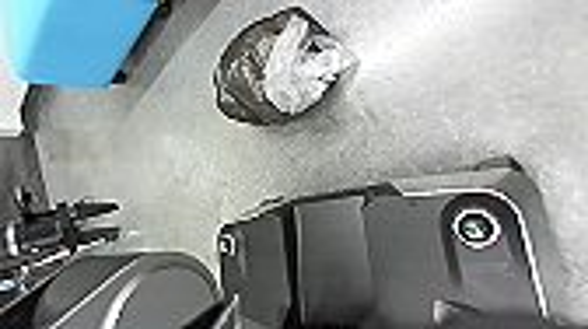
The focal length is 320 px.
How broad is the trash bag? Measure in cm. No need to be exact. Approx. 25cm
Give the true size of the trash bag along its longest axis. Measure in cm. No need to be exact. Approx. 35cm
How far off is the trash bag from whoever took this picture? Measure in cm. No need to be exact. Approx. 75cm
